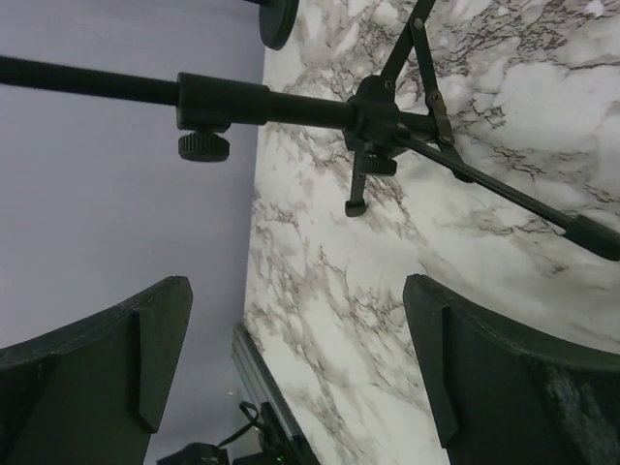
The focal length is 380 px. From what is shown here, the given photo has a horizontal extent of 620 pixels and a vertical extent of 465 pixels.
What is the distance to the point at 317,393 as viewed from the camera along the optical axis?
1.305 feet

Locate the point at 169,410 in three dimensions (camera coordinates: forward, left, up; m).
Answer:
(0.701, 0.267, -0.327)

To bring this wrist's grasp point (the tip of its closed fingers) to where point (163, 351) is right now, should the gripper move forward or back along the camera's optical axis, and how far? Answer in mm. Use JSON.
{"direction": "back", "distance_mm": 28}

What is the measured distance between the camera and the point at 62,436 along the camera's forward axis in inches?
2.87

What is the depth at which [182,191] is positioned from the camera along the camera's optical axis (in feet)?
1.96

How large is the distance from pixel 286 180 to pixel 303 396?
25.5 cm

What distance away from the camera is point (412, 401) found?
10.38 inches

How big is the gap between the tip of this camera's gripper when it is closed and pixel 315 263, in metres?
0.25

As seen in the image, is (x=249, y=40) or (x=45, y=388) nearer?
(x=45, y=388)

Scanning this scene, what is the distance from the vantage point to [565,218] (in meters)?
0.16

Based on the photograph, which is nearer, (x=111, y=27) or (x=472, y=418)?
(x=472, y=418)

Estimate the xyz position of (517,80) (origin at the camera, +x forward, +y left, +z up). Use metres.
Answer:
(0.189, -0.103, 0.077)

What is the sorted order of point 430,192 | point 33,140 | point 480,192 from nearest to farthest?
point 480,192 → point 430,192 → point 33,140

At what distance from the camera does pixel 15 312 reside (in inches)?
21.54

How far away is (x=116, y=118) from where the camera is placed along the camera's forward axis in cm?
53.2

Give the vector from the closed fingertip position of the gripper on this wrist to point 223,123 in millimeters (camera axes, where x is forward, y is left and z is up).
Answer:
(16, 33, 68)

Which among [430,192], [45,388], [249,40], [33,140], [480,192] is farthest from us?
[249,40]

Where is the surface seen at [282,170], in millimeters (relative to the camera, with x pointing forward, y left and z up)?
(483, 38, 82)

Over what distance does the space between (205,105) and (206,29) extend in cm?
47.1

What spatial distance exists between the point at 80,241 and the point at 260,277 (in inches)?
10.61

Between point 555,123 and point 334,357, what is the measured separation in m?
0.27

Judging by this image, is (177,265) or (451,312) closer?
(451,312)

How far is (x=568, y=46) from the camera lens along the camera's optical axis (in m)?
0.17

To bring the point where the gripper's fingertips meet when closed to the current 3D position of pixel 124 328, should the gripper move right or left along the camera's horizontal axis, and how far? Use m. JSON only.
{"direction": "left", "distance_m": 0.042}

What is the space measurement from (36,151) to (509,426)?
0.61m

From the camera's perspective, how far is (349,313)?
339mm

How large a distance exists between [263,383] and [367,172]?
44.4cm
